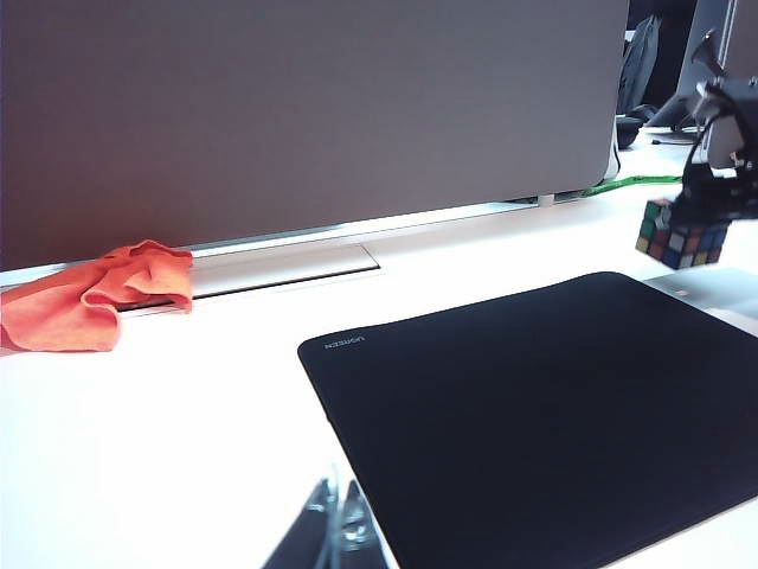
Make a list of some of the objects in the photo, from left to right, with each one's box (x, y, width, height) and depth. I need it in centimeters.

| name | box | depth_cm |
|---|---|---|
| orange cloth | [0, 241, 192, 110] | 54.5 |
| gray partition panel | [2, 0, 625, 269] | 63.1 |
| black mouse pad | [298, 273, 460, 296] | 36.7 |
| gray backpack | [616, 15, 46, 100] | 227.1 |
| black headphones | [616, 104, 41, 45] | 117.6 |

